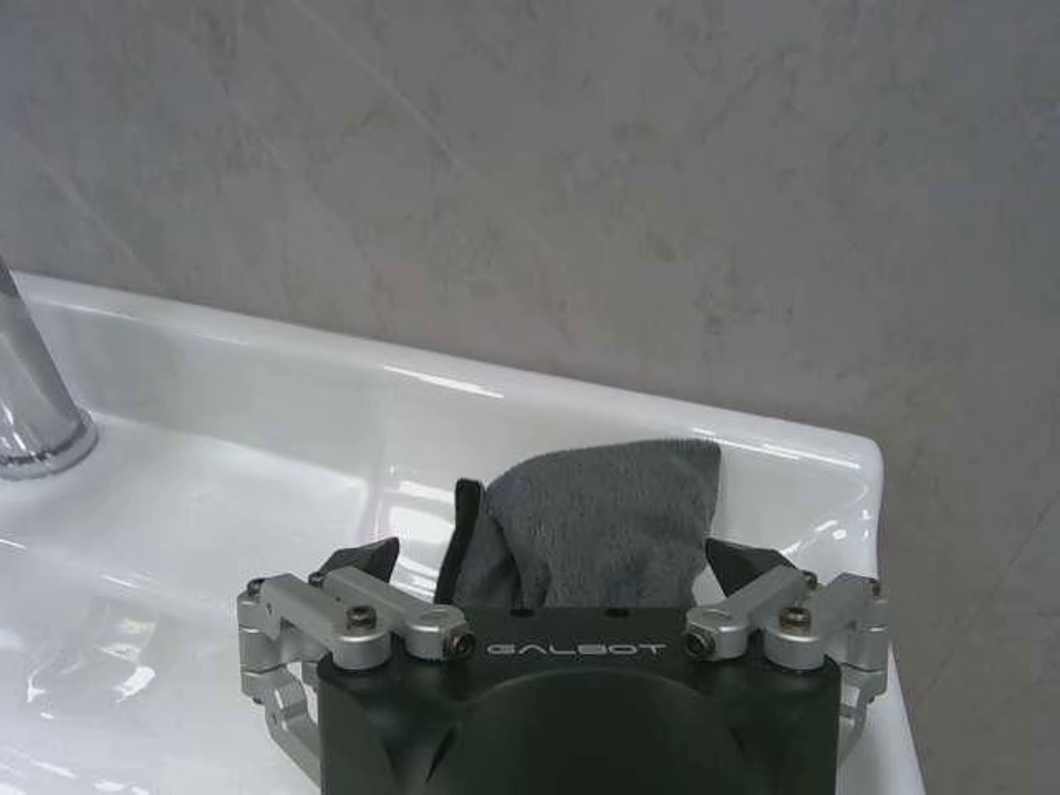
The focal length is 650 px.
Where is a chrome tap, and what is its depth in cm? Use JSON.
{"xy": [33, 416], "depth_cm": 31.1}
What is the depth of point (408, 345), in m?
0.315
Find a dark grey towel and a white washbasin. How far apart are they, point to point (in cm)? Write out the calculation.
Dark grey towel: at (600, 519), depth ~ 23.1 cm
White washbasin: at (250, 390), depth ~ 32.2 cm
Offset in the image plane ~ 17.1 cm
Depth offset = 32.2 - 23.1 = 9.1 cm
Straight-line distance = sqrt(offset in the image plane**2 + depth offset**2) = sqrt(17.1**2 + 9.1**2) = 19.4 cm
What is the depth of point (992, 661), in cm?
31.4
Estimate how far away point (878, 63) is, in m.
0.208
